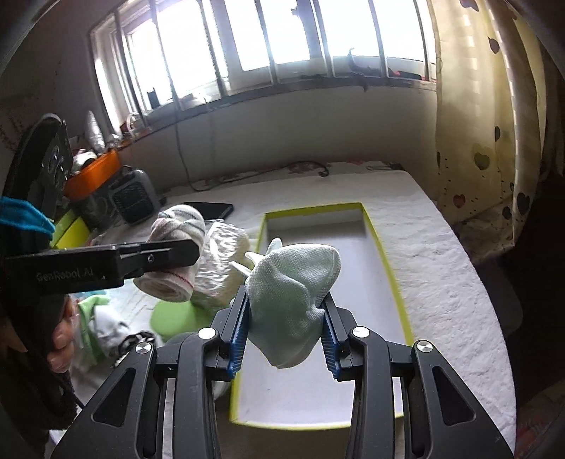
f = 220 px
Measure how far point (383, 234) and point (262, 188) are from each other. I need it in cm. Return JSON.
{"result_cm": 28.4}
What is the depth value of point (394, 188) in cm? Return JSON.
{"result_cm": 38.0}
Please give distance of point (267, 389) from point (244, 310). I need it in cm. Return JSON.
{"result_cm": 13.2}
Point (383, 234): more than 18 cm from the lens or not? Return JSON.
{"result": true}
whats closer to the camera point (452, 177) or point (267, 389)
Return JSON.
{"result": "point (267, 389)"}
